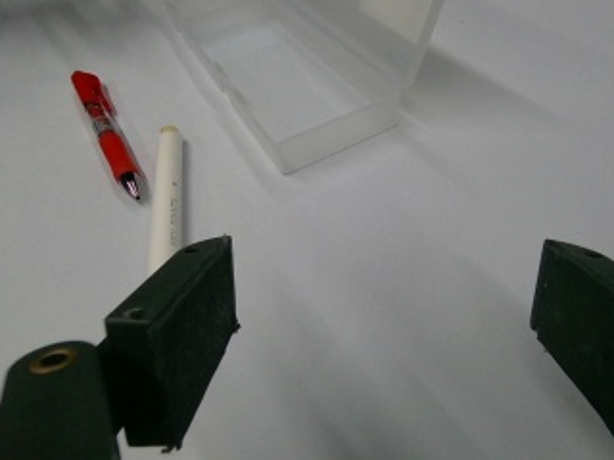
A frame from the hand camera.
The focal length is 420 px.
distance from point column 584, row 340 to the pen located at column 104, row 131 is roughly 235 mm
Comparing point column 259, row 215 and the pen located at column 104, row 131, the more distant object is the pen located at column 104, row 131.
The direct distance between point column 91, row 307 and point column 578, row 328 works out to 168 mm.
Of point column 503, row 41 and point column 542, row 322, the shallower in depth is point column 542, row 322.
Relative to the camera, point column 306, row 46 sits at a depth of 277 mm.
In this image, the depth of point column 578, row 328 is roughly 79 mm.
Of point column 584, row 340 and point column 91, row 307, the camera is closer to point column 584, row 340.
